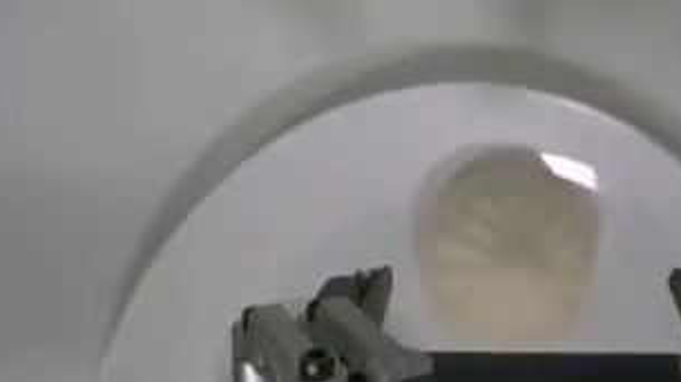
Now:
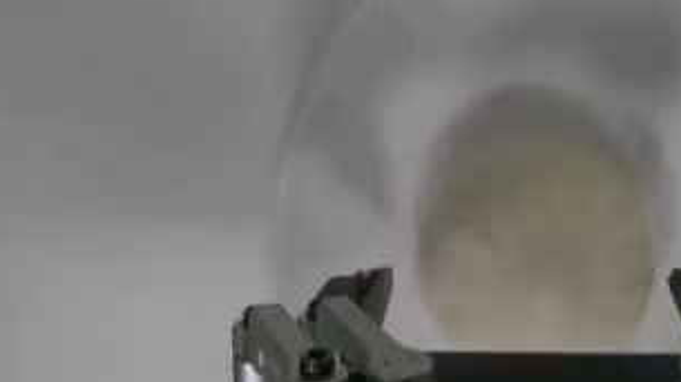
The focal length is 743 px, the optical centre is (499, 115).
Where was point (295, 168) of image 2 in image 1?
out of view
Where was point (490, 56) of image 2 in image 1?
[270, 280]
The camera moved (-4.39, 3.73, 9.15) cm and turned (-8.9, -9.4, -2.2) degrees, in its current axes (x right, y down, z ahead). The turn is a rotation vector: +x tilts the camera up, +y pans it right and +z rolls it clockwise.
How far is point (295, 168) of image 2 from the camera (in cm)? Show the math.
Same point in image 1: out of view, so can't triangulate
Depth by eye ≈ 23.9 cm
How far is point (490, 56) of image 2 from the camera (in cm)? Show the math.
Same point in image 1: (270, 280)
Lens distortion: small
Corrected for the turn = (270, 280) rotated by (8.9, 9.4, 2.2) degrees = (398, 152)
Disparity in y = 152 − 56 = 96 px
Pixels from centre = 152 − 115 = 37 px
Depth = (focal length × move down − pixels from centre × move ahead) / disparity = (743 × 3.73 − 37 × 9.15) / 96 = (2771.39 − 338.55) / 96 = 2432.84 / 96 = 25.3 cm
